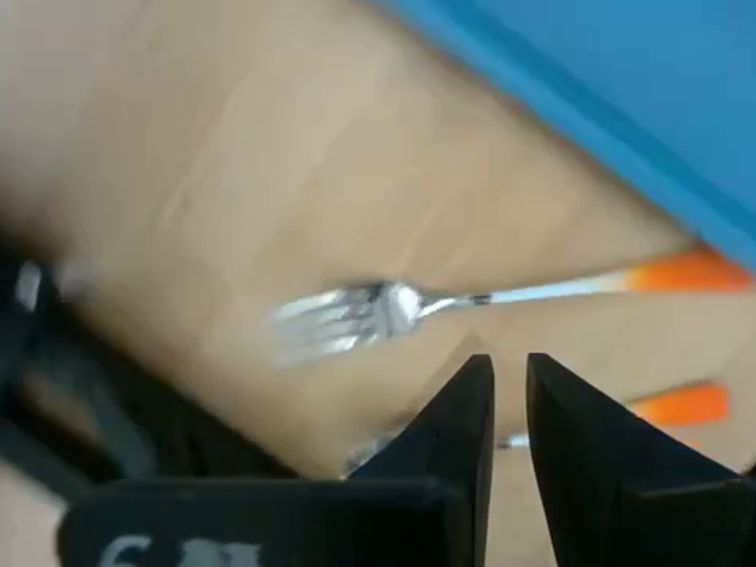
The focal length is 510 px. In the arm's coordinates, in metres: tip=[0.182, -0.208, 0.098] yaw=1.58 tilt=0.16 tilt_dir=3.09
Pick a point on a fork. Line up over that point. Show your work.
Fork: pixel (416, 300)
Going straight down, the gripper lands at: (474, 280)
Error right in the picture ≈ -0.026 m
Error up in the picture ≈ -0.009 m
Picture right, in the arm's axes = (cos(yaw), sin(yaw)) = (cos(1.58), sin(1.58)) = (-0.009, 1.000)
Picture up, in the arm's axes = (-sin(yaw), cos(yaw)) = (-1.000, -0.009)
Move = error right × picture right + error up × picture up = -0.026 × (-0.009, 1.000) + (-0.009) × (-1.000, -0.009) = (0.009, -0.026) m
Target = tip + move = (0.182, -0.208) + (0.009, -0.026) = (0.191, -0.234) m
Length of the move = √(0.009² + (-0.026)²) = 0.028 m
Already lined up (within 0.02 m)? 0.028 ≥ 0.02, so no
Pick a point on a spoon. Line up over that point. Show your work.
Spoon: pixel (682, 405)
Going straight down, the gripper lands at: (474, 280)
Error right in the picture ≈ 0.097 m
Error up in the picture ≈ -0.059 m
Picture right, in the arm's axes = (cos(yaw), sin(yaw)) = (cos(1.58), sin(1.58)) = (-0.009, 1.000)
Picture up, in the arm's axes = (-sin(yaw), cos(yaw)) = (-1.000, -0.009)
Move = error right × picture right + error up × picture up = 0.097 × (-0.009, 1.000) + (-0.059) × (-1.000, -0.009) = (0.058, 0.098) m
Target = tip + move = (0.182, -0.208) + (0.058, 0.098) = (0.240, -0.110) m
Length of the move = √(0.058² + 0.098²) = 0.114 m
Already lined up (within 0.02 m)? 0.114 ≥ 0.02, so no
